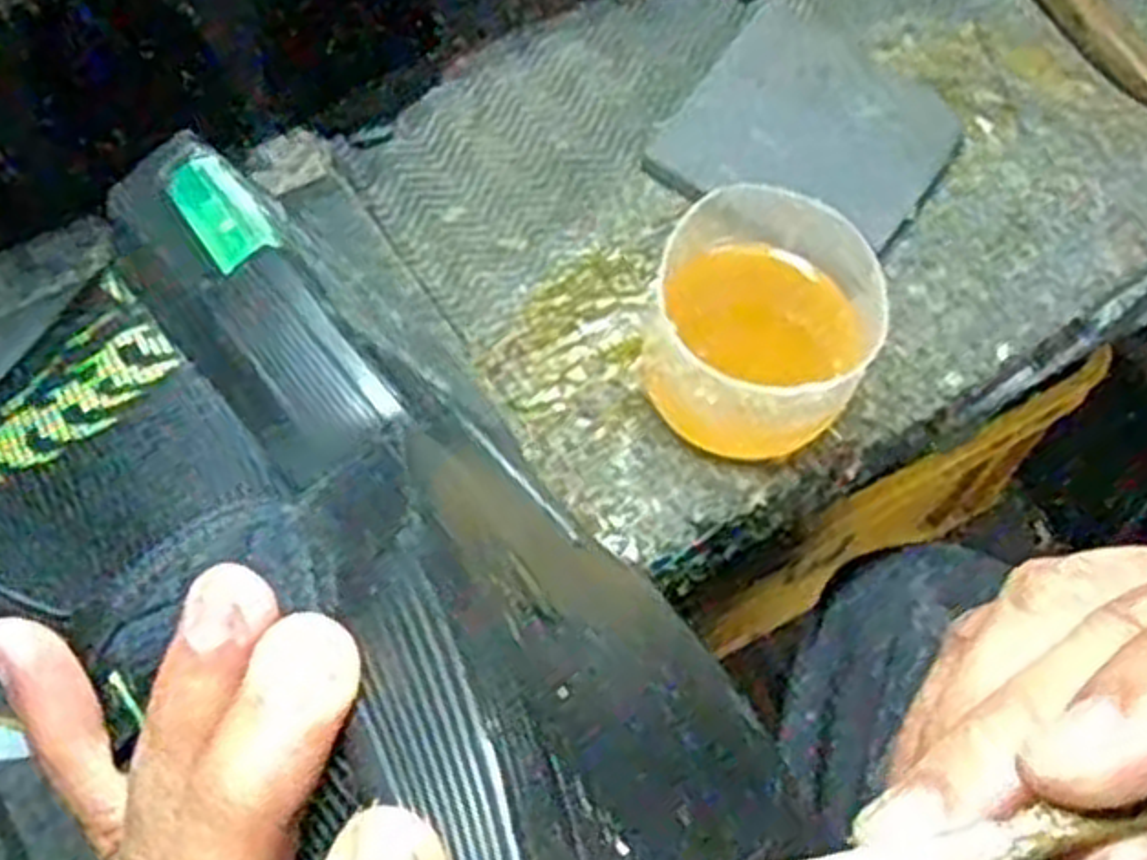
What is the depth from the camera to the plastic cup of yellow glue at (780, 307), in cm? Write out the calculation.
Opposite edges: (764, 186), (764, 464)
True size across the view ≈ 11.6 cm
Size in pixels = 464 - 186 = 278 px
Focal length ≈ 1260 px
Distance from the camera = focal length * true size / size in pixels = 1260 * 11.6 / 278 = 52.6 cm
